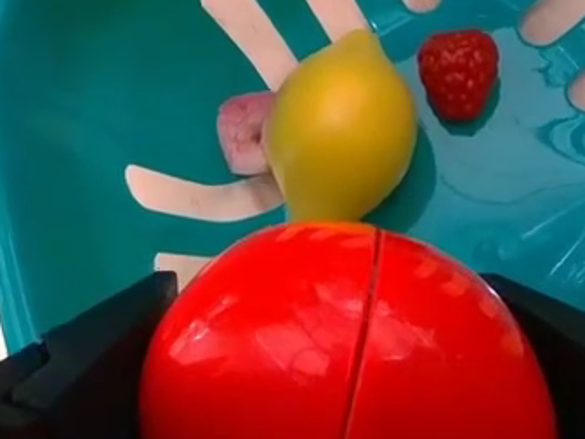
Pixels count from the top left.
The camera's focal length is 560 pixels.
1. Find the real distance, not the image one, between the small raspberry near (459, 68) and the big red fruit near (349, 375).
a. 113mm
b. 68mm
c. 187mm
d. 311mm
a.
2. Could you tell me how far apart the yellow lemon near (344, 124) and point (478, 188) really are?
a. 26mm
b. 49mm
b.
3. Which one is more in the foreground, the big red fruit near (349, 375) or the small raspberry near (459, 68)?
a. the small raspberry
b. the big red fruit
b.
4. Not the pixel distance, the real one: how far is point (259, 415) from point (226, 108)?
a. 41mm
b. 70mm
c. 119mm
c.
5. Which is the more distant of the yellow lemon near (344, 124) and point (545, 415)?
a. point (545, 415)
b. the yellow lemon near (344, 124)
b.
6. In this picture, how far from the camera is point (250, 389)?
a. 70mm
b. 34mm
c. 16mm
a.
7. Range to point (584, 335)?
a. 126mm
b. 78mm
b.
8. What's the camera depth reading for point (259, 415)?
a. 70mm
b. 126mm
a.
